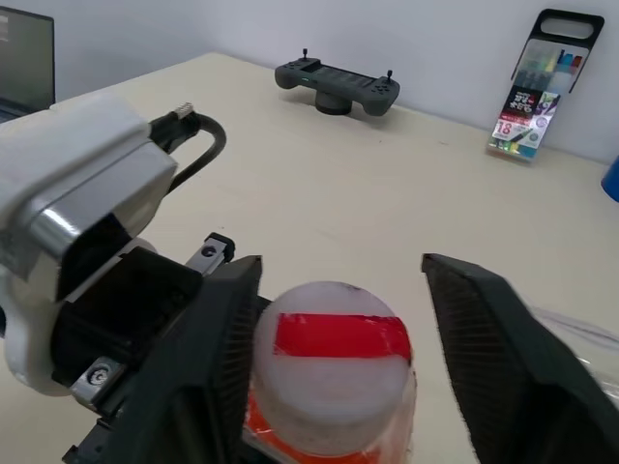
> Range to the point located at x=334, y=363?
0.083m.
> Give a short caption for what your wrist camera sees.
Gripper over a pale table
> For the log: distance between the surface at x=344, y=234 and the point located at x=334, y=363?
0.322m.
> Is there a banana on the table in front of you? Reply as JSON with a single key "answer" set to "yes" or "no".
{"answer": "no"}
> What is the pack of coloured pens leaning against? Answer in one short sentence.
The pack of pens is leaning against the wall at the back of the table.
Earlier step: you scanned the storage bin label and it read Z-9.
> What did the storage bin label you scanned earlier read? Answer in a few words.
Z-9
